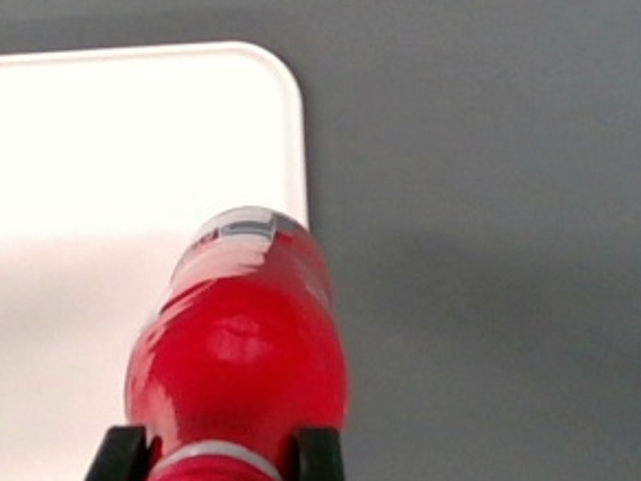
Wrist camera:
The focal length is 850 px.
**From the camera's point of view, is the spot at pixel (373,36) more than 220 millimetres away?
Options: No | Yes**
Yes

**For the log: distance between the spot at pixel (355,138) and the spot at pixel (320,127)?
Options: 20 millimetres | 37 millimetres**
20 millimetres

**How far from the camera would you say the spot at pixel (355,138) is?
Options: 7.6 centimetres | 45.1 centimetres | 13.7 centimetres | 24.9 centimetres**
45.1 centimetres

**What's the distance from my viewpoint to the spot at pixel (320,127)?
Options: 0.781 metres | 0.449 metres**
0.449 metres

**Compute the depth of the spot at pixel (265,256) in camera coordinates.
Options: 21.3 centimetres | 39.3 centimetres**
21.3 centimetres

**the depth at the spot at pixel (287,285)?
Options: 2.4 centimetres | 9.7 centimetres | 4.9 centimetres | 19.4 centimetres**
19.4 centimetres

